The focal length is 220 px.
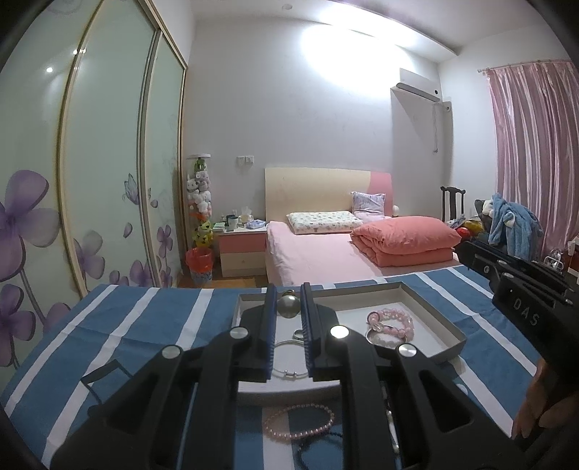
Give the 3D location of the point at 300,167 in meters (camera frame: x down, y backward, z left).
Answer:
(-0.724, -2.265, -0.121)

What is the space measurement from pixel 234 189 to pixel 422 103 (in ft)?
9.13

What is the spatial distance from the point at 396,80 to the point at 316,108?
1.24 metres

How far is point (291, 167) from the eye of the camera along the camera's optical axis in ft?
7.37

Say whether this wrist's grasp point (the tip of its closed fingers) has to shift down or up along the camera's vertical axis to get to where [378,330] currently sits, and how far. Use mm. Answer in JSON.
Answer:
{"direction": "down", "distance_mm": 110}

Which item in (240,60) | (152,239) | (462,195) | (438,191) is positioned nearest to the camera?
(152,239)

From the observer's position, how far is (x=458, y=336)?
23.6cm

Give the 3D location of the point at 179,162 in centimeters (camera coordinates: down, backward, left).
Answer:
(-74.8, -198.8, 112.4)

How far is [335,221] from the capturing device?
1.99 meters

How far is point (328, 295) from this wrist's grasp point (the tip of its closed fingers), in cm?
28.2

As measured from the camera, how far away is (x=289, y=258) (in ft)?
4.70

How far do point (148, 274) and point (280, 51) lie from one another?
2.61 metres

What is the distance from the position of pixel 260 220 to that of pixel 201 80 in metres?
1.71

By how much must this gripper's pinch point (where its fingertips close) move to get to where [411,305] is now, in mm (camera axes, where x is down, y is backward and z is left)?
(98, -235, -234)

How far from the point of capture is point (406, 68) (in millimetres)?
2118

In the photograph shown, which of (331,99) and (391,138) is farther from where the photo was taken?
(391,138)

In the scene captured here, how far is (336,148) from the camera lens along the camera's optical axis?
89.63 inches

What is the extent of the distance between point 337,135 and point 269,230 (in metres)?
1.29

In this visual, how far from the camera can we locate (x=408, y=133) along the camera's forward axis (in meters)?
2.36

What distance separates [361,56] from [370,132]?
1.09 meters

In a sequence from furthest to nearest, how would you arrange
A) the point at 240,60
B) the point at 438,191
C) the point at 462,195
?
the point at 438,191 → the point at 462,195 → the point at 240,60

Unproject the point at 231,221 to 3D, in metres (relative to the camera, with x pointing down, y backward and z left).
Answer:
(-0.136, -2.074, 0.556)

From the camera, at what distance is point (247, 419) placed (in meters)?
0.17

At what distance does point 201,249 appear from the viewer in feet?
6.61

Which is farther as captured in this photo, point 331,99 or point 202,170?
point 331,99

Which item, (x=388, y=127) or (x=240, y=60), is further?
(x=388, y=127)

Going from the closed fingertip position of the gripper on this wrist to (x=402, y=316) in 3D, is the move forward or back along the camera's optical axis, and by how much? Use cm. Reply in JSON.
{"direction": "forward", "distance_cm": 20.5}
